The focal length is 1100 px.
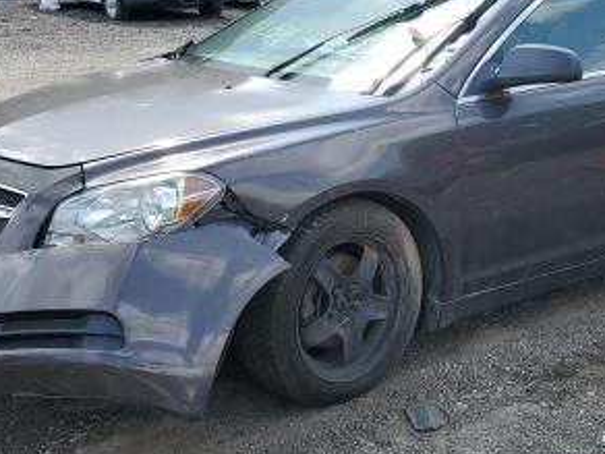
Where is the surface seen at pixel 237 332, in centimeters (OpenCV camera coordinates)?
(-22, 35, 370)

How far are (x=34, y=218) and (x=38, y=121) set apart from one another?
2.43 ft

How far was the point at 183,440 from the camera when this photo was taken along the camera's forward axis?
12.2 ft

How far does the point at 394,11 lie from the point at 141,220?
68.3 inches

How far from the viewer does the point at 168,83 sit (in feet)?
14.8

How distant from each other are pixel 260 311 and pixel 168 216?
46cm

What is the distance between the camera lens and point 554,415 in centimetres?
387

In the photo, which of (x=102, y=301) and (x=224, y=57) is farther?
(x=224, y=57)

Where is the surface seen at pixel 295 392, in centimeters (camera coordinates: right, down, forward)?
(-2, 57, 379)

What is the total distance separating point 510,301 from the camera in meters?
4.38

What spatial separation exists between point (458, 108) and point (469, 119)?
0.06 meters

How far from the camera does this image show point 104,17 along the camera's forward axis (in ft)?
61.2

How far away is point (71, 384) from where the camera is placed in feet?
10.8

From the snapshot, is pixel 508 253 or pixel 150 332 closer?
pixel 150 332

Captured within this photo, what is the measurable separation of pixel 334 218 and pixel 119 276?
0.82 m

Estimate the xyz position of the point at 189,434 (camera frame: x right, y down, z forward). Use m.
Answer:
(-0.38, 0.70, 3.75)

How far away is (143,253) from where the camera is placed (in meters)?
3.35

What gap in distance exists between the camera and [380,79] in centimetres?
419

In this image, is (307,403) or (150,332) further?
(307,403)

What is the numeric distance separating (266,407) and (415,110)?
3.95 feet

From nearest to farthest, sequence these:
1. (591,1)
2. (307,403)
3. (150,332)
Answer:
(150,332)
(307,403)
(591,1)

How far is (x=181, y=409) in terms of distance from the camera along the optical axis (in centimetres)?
329

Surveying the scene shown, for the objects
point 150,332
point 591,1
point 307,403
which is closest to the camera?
point 150,332
